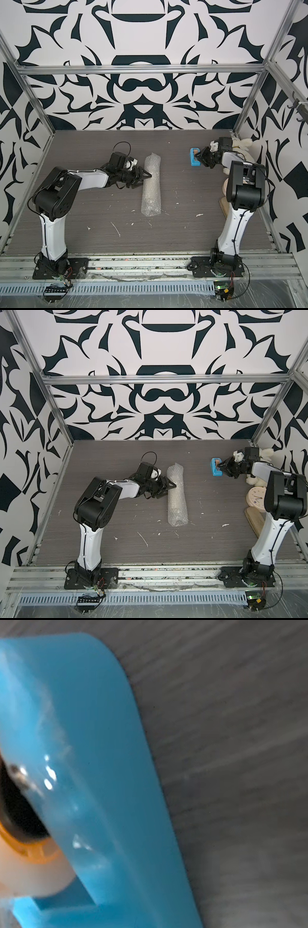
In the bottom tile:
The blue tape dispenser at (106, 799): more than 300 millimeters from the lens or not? no
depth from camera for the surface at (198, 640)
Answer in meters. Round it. approx. 0.12 meters
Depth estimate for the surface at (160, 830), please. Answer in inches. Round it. approx. 5 inches
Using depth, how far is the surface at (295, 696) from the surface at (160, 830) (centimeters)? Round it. approx. 4 centimeters
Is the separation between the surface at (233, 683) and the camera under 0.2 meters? yes
